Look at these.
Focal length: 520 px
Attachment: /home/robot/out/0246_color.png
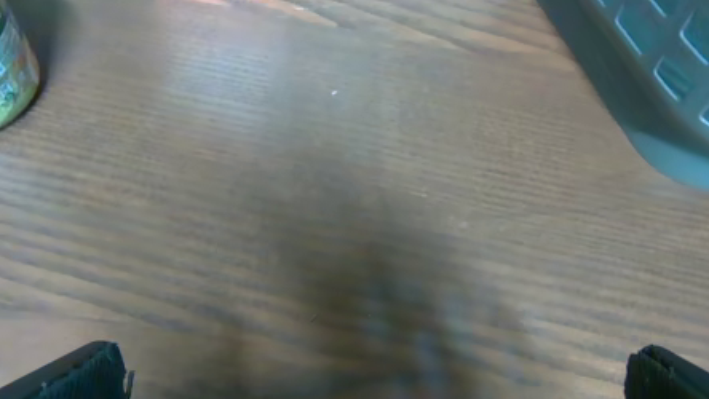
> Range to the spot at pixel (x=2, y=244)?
Roughly 203 mm
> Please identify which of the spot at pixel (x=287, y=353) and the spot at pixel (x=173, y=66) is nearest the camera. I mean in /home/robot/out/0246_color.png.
The spot at pixel (x=287, y=353)
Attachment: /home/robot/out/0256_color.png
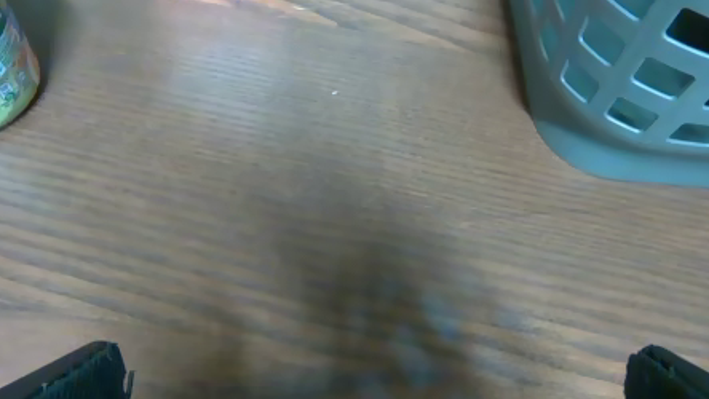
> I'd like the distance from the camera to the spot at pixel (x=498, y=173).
Roughly 247 mm
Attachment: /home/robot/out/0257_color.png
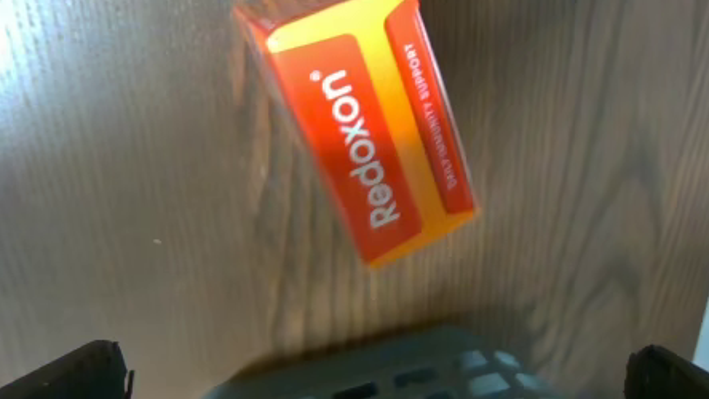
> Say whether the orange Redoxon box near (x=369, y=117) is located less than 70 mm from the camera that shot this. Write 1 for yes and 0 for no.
0
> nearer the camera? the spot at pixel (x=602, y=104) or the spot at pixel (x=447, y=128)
The spot at pixel (x=447, y=128)
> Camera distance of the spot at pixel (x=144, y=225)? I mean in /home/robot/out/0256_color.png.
Roughly 213 mm
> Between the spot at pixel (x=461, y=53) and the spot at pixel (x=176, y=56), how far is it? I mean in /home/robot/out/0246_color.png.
Roughly 154 mm
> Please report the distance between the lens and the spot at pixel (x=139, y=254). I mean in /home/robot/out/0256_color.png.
Roughly 206 mm
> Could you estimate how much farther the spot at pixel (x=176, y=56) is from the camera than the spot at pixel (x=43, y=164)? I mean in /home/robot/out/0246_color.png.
Roughly 41 mm
